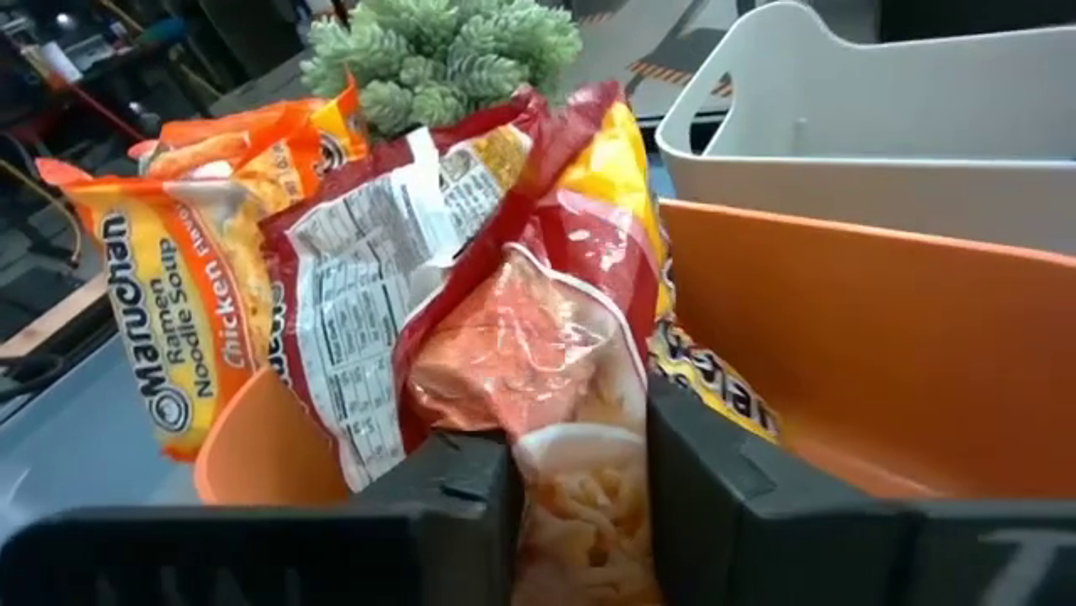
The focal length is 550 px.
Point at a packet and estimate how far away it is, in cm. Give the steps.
Position in the image: (522, 345)
Edges: (397, 343), (644, 343)
Span in the image = 644 - 397 = 247 px
Real span: about 4.0 cm
Depth = focal length * real span / span in the image = 550 * 4.0 / 247 = 8.9 cm
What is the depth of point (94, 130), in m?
3.28
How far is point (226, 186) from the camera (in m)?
0.20
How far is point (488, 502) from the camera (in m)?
0.06
